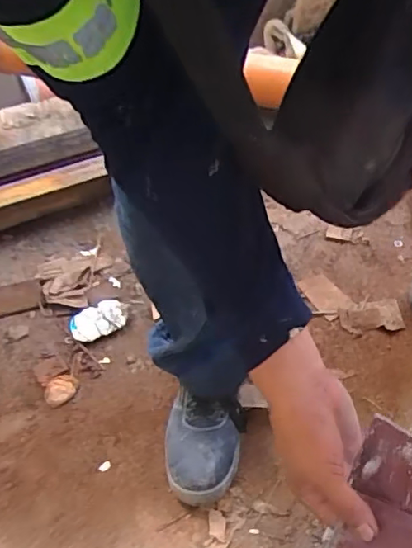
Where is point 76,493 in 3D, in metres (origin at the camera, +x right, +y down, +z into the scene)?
(-0.193, 0.333, 0.821)

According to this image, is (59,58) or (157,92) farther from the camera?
(157,92)

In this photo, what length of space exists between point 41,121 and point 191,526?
3.529 feet

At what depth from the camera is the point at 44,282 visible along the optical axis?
107.9 cm

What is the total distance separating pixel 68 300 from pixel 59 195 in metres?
0.267

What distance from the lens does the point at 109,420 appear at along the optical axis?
2.945 ft

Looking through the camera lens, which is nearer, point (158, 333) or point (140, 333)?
point (158, 333)

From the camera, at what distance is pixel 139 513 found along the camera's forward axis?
784mm

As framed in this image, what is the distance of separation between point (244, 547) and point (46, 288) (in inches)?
23.43

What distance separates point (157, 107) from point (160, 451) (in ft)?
1.946

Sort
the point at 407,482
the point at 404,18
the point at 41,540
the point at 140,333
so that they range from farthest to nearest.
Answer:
the point at 140,333
the point at 41,540
the point at 407,482
the point at 404,18

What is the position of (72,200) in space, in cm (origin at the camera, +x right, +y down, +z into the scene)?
(-26.1, -13.2, 122.7)

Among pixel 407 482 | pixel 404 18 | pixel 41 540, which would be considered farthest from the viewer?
pixel 41 540

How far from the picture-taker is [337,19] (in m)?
0.400

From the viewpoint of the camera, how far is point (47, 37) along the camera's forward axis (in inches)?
13.18

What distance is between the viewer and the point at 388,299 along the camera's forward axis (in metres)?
1.018

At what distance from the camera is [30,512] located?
31.75 inches

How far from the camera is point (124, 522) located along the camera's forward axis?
30.75 inches

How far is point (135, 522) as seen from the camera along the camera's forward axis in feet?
2.548

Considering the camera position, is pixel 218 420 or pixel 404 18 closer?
pixel 404 18

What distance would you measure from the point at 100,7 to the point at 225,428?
579 mm

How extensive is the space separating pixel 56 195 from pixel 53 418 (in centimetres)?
49.9

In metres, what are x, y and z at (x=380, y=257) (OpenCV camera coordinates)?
(0.350, -0.029, 1.087)
